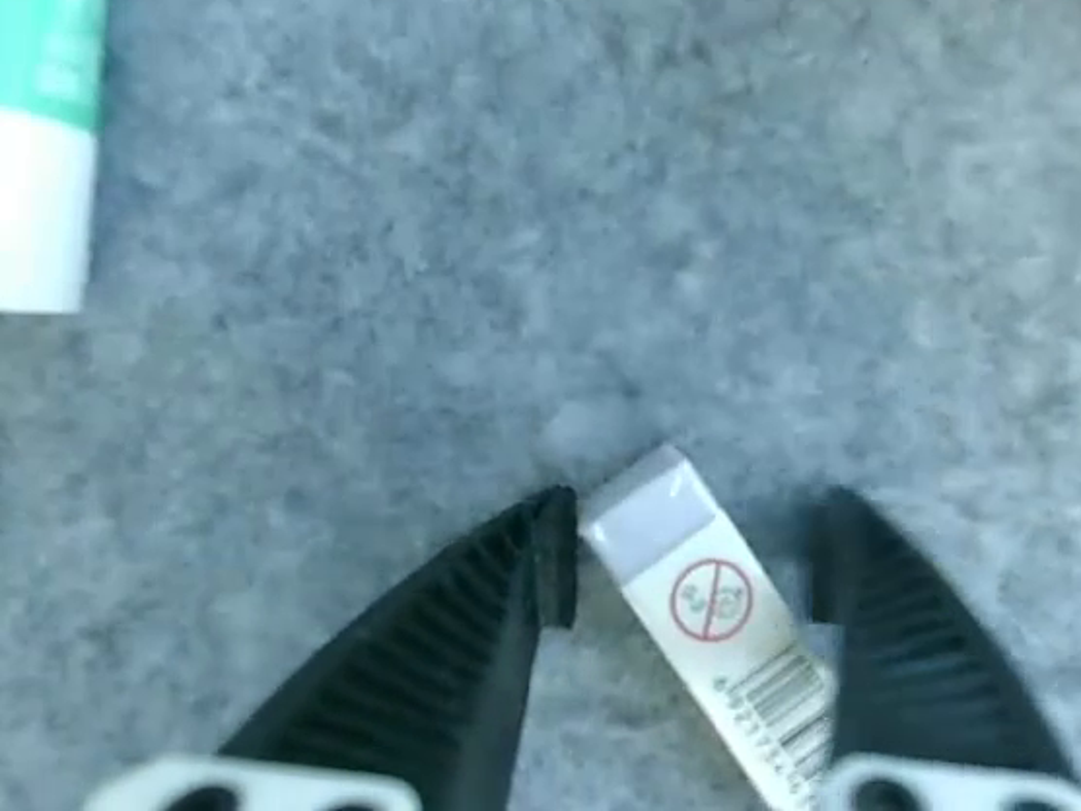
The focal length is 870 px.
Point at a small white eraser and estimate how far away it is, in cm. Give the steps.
Pixel: (685, 568)
Opposite edges: (676, 669), (780, 597)
Size in pixels = sqrt((780 - 676)^2 + (669 - 597)^2) = 126 px
True size: about 1.5 cm
Distance = focal length * true size / size in pixels = 870 * 1.5 / 126 = 10.4 cm
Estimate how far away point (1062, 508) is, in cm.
12.3
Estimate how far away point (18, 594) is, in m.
0.113
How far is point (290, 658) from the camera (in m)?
0.116
